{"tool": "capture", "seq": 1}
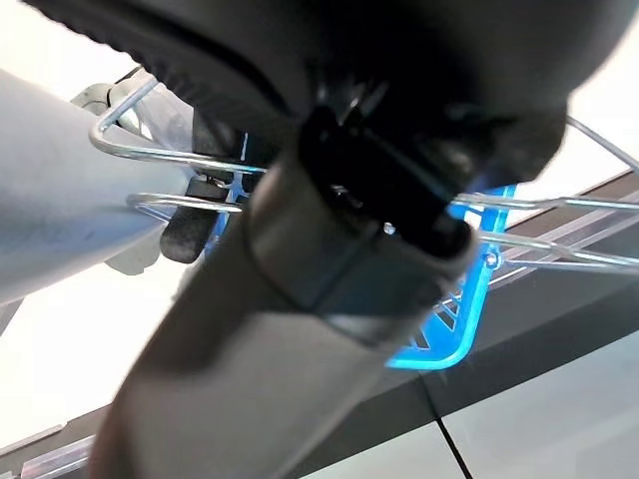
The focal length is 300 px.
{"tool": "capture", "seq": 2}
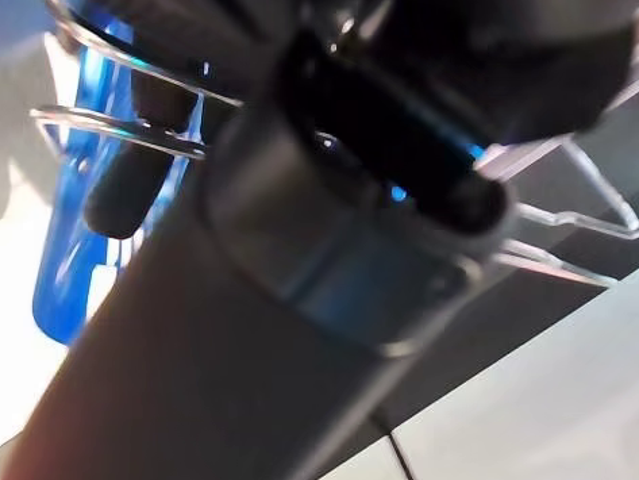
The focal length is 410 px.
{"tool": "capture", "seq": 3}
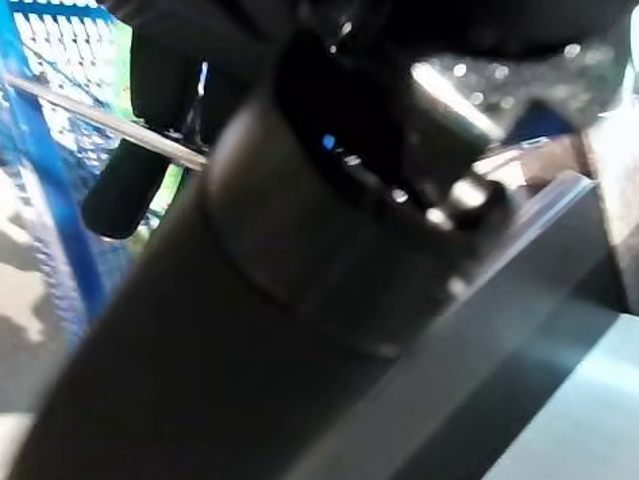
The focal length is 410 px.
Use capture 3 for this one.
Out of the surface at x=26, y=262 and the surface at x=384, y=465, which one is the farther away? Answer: The surface at x=384, y=465.
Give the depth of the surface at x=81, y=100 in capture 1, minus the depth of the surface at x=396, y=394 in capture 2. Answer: -6.4 inches.
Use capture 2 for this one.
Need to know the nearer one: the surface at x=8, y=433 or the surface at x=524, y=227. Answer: The surface at x=524, y=227.
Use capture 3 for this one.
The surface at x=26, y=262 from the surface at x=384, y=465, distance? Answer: 19.7 inches.
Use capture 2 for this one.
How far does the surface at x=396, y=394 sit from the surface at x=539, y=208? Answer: 12.0 inches.
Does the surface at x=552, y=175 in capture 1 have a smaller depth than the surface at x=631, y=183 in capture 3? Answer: Yep.
